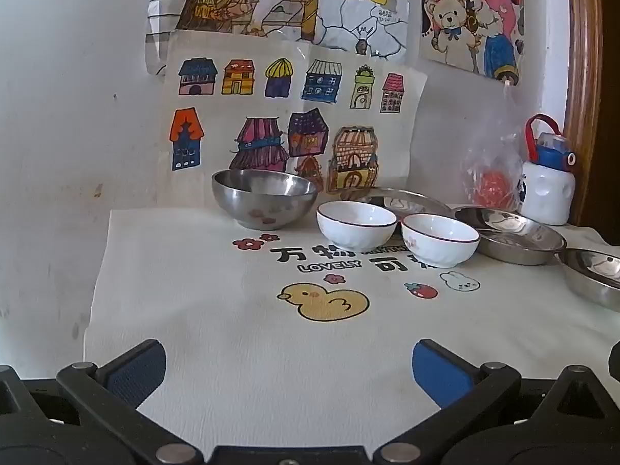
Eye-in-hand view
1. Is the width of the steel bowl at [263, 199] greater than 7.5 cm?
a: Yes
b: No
a
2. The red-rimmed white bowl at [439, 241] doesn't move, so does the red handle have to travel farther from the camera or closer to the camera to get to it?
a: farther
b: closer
b
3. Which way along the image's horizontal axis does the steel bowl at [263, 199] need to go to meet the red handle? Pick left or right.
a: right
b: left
a
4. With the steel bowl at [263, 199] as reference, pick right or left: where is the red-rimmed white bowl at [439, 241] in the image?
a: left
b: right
b
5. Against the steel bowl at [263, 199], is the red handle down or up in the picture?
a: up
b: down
a
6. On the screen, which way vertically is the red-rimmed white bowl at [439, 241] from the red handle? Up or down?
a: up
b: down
b
